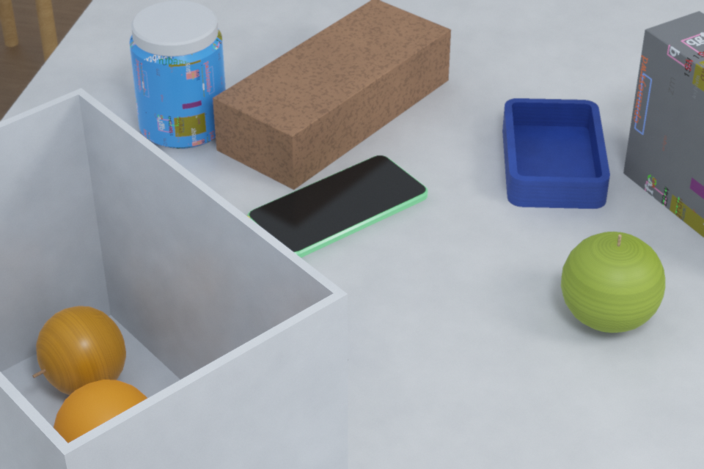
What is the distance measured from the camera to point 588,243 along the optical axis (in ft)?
3.719

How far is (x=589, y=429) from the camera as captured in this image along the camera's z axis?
107.4 centimetres

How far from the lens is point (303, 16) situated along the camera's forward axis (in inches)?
60.94

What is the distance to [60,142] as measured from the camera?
1043mm

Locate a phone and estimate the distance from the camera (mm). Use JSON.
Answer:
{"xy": [339, 204], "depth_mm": 1275}

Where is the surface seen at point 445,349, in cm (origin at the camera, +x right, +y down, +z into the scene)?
(7.5, 9.3, 114.1)

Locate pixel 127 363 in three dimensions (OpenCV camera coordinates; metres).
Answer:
(-0.178, 0.102, 1.125)

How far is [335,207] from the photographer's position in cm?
127.2

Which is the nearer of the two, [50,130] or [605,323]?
[50,130]

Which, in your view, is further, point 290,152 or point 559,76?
point 559,76

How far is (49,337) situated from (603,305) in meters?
0.427

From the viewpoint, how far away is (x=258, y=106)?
1302 mm

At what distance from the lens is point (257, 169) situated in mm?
1325

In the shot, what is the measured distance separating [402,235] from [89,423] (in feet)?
1.248

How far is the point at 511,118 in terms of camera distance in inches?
52.88

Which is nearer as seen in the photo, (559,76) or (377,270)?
(377,270)

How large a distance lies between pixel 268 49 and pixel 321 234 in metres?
0.325

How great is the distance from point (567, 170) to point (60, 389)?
522mm

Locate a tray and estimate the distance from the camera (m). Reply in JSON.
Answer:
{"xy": [554, 154], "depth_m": 1.344}
